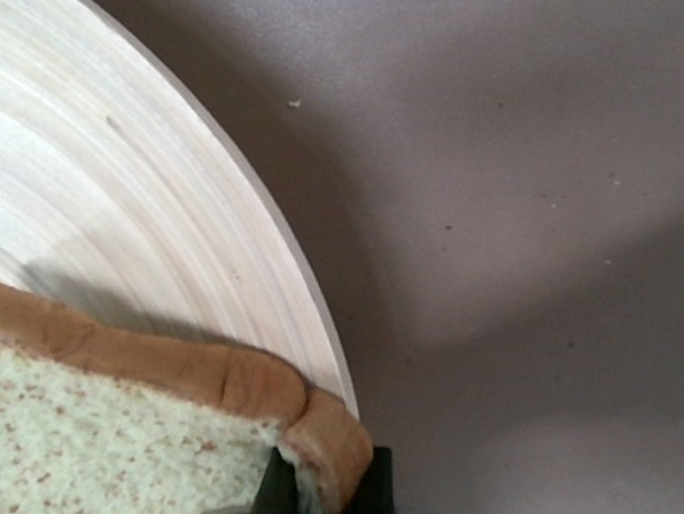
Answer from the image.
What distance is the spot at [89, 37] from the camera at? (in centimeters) 13.5 centimeters
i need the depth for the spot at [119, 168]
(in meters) 0.149 meters
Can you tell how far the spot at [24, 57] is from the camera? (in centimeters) 14.4 centimeters
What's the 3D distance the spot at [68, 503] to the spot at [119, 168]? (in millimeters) 87 millimeters
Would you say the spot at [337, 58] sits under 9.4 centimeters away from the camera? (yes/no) no
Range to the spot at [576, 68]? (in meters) 0.154 meters
